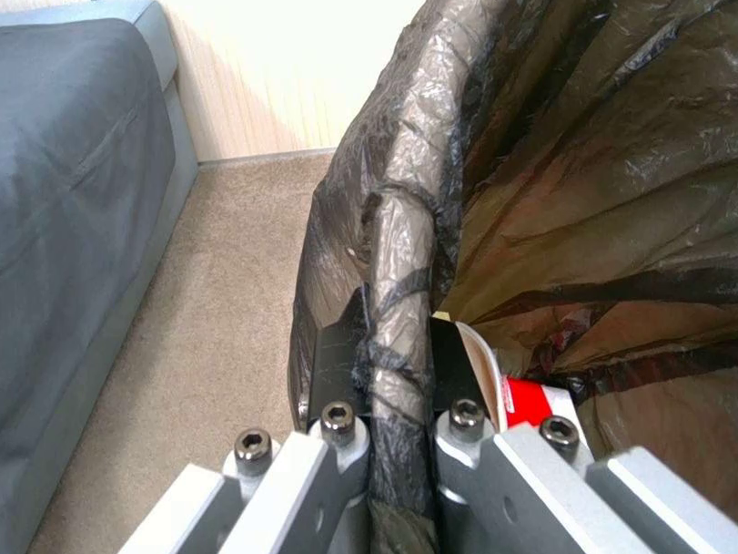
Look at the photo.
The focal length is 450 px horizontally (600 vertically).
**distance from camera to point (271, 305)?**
0.738 meters

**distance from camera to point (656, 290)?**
0.248 meters

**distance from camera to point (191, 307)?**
0.756 meters

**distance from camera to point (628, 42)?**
0.184 meters

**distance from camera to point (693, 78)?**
0.191 meters

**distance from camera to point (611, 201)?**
0.234 meters

